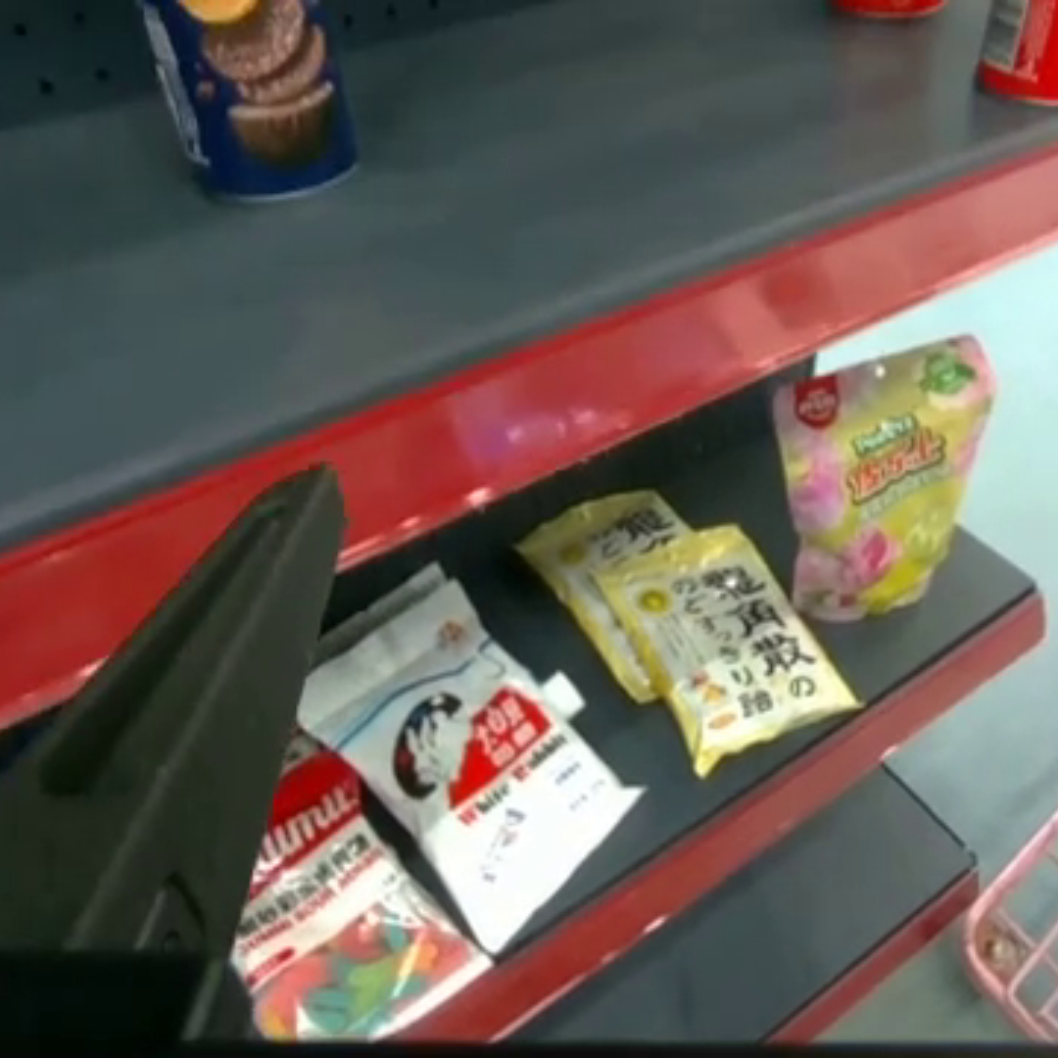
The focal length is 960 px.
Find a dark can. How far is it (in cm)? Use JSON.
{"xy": [242, 48], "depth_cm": 33.8}
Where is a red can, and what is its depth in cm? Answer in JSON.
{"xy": [1056, 42], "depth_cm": 41.3}
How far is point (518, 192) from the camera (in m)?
0.368
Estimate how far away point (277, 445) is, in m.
0.272
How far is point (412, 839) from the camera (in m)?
0.617
